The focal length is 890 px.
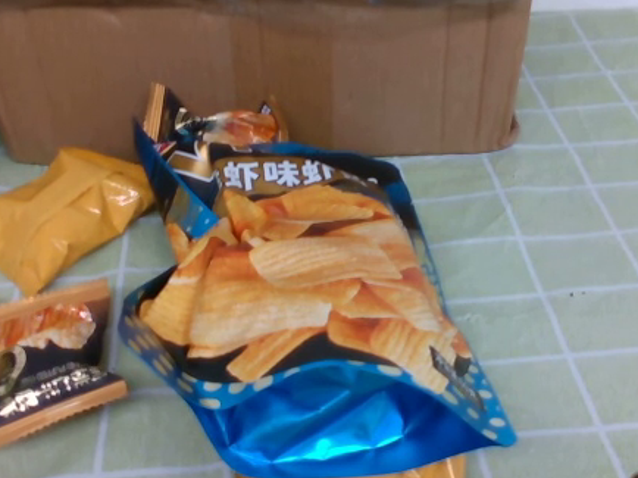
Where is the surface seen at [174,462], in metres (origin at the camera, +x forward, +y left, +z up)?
(0.338, 0.055, -0.086)

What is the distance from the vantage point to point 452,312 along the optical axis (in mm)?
400

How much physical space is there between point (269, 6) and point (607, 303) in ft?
0.695

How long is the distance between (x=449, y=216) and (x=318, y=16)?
11.8 centimetres

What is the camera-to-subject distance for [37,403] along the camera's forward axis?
0.336 meters

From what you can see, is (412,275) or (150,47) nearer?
(412,275)

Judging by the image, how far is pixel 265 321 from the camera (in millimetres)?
292

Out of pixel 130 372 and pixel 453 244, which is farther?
pixel 453 244

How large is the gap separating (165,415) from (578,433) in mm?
164

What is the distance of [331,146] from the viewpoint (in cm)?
49.4

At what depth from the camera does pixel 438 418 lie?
0.313 m

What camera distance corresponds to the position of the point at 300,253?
325 mm

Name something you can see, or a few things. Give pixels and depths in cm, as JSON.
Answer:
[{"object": "blue chip bag", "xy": [309, 324], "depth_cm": 28.9}]

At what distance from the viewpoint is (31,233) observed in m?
0.423

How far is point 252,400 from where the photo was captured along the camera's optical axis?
11.73 inches

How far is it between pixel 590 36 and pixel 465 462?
1.224 ft

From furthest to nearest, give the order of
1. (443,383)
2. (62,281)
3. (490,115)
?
(490,115)
(62,281)
(443,383)

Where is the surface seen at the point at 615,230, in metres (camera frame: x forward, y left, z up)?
(0.445, -0.147, 0.004)
